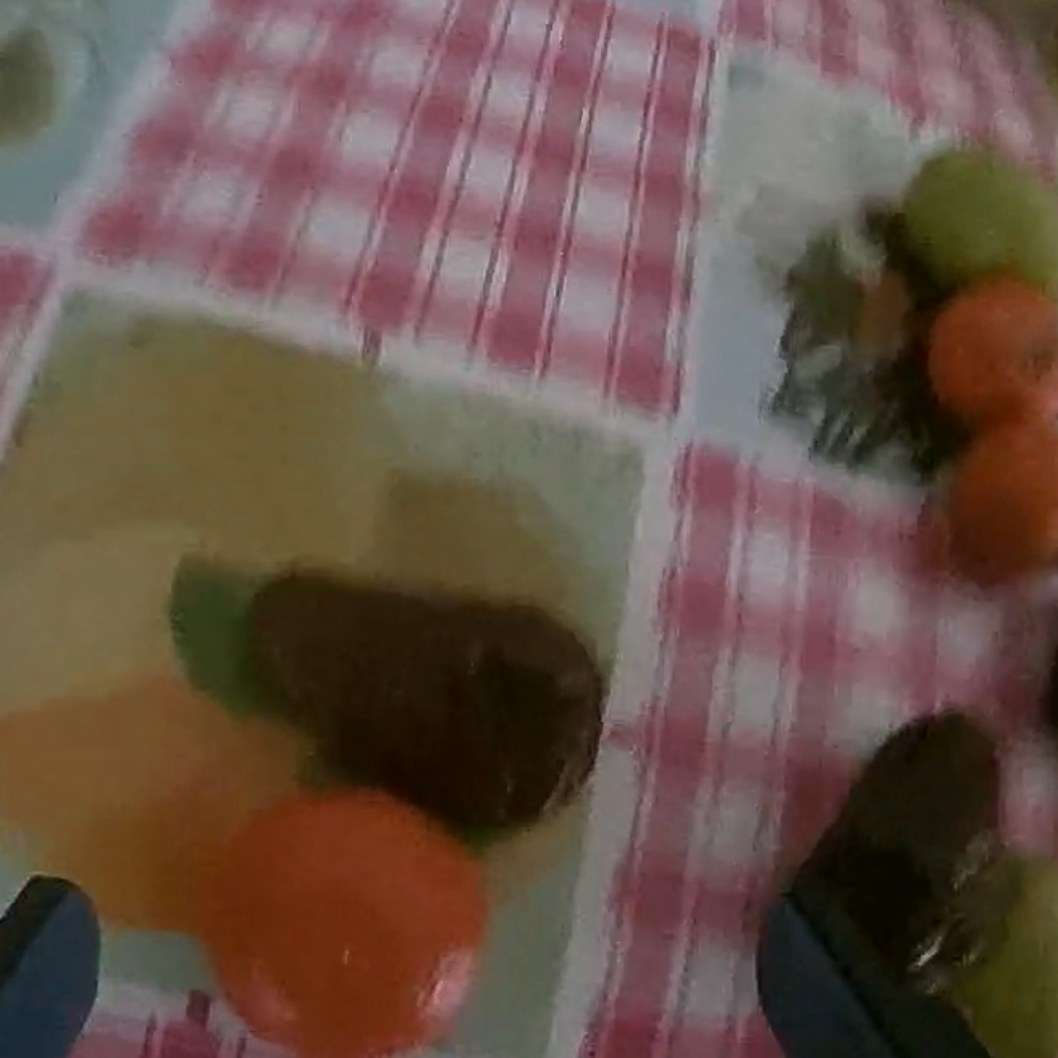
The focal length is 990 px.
Q: Width across the orange at (336, 913), please.
A: 3.8 cm
Q: What's the as-the-crow-flies distance from the orange at (336, 913) to the green mango at (973, 214)?
A: 20.2 cm
Q: Estimate how far from the lens the orange at (336, 913) is.
A: 12.5 cm
